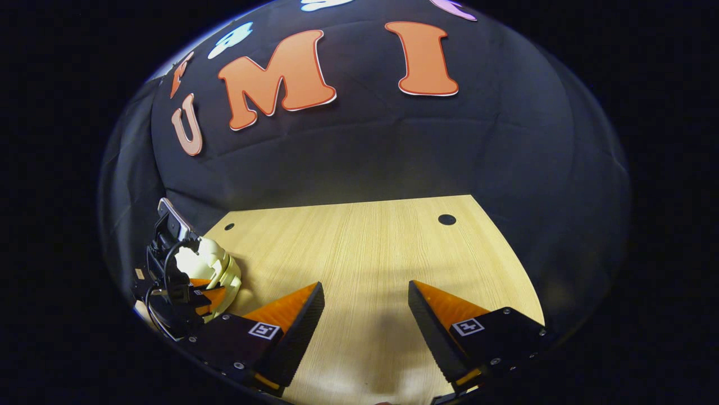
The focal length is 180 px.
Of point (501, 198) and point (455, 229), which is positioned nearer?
point (455, 229)

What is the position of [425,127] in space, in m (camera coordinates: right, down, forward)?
(0.169, -0.232, 0.401)

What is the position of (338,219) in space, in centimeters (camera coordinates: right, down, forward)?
(-6.3, 3.9, 54.9)

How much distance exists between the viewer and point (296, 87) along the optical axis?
1.089 feet

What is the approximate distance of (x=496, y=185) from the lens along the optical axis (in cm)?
47.7

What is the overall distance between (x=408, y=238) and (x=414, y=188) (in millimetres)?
200

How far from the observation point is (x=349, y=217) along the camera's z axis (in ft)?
1.78

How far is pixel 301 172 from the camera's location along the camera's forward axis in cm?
52.7

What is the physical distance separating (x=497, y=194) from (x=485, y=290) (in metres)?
0.40

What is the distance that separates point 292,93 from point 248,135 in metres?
0.20

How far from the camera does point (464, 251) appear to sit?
0.36m

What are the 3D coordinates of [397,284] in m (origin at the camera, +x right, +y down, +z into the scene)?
(0.075, 0.172, 0.325)

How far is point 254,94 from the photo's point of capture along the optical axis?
1.089 feet

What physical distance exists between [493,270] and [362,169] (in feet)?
1.48

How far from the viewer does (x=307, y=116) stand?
393mm

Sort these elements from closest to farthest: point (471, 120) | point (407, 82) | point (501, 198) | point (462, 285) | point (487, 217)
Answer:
point (462, 285) → point (407, 82) → point (471, 120) → point (487, 217) → point (501, 198)

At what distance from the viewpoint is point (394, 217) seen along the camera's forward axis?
510mm

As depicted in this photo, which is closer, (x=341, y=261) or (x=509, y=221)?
(x=341, y=261)

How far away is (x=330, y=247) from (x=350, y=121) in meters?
0.37

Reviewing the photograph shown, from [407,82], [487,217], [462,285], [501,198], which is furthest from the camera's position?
[501,198]

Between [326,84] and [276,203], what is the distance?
1.605ft

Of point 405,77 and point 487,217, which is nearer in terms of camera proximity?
point 405,77

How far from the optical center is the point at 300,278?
368 mm
